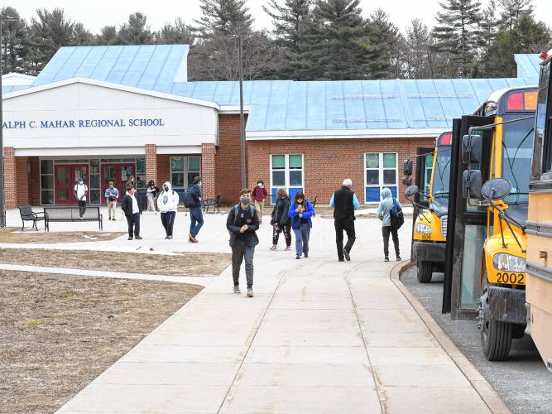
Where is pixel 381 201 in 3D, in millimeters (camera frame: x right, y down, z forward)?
(2358, -120, 21123)

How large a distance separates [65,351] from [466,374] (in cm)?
412

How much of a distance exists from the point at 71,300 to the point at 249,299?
2.70m

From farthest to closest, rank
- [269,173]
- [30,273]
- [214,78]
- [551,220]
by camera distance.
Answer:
[214,78] → [269,173] → [30,273] → [551,220]

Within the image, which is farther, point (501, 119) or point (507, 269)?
point (501, 119)

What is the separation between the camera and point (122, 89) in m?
46.6

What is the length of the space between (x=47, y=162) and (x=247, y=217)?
3893cm

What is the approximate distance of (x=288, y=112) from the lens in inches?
1904

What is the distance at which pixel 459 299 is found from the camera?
10329mm

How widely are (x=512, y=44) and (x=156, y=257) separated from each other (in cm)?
5748

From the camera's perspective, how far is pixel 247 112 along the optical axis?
48924 mm

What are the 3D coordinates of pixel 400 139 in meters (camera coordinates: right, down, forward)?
(6.05, -3.29, 46.26)

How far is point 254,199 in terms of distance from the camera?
3256cm

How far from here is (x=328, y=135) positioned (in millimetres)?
45689

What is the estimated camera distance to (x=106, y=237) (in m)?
28.1

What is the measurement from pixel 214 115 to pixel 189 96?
4.89 m

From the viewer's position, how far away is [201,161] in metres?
48.2

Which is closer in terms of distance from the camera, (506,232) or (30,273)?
(506,232)

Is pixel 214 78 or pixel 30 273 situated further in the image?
pixel 214 78

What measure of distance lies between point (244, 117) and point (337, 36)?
91.9ft

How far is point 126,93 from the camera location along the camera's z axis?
4667cm

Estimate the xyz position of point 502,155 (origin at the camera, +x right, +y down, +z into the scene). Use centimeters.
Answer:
(256, -58, 1072)

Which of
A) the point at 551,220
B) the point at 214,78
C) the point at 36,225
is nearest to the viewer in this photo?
the point at 551,220
